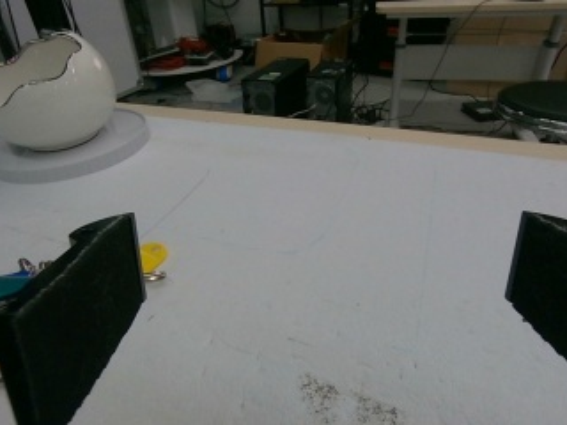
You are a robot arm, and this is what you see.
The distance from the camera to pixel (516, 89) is 101.2 cm.
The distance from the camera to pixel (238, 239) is 28.1 cm.
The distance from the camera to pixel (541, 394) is 17.5 cm.
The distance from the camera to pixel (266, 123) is 48.6 cm.
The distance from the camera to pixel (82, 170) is 37.8 cm.
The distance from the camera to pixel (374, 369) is 19.0 cm.
